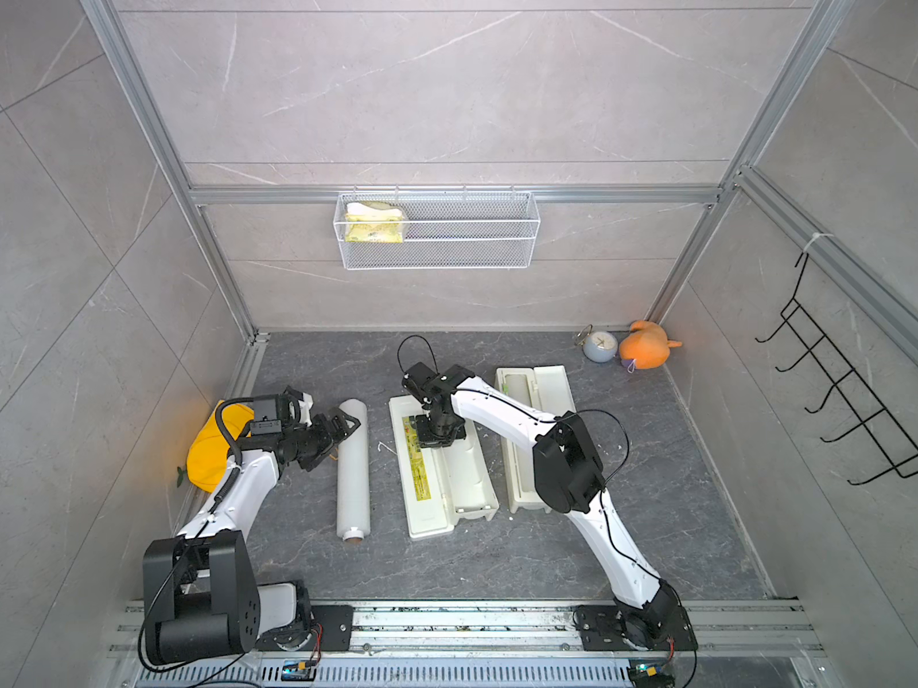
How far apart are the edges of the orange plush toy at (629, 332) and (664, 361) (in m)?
0.115
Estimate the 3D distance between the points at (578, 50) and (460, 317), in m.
0.668
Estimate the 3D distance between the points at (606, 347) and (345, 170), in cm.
79.7
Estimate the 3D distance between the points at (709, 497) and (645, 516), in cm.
15.4
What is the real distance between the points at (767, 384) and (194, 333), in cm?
126.4
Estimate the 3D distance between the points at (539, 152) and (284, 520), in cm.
94.1
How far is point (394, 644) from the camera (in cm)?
74.2
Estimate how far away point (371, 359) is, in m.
1.162
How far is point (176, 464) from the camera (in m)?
0.943
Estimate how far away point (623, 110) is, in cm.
81.8
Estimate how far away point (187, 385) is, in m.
0.992
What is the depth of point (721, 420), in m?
0.984
